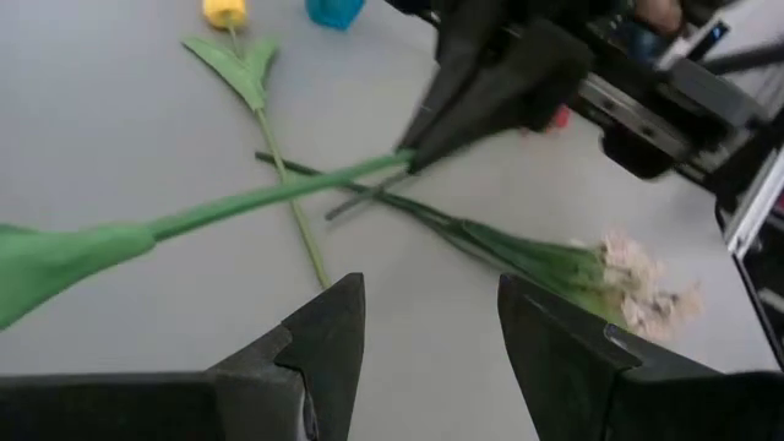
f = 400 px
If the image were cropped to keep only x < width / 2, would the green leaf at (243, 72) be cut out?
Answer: no
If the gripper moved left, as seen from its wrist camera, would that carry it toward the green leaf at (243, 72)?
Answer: yes
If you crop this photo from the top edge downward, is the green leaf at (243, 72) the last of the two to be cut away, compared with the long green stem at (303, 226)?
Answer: no
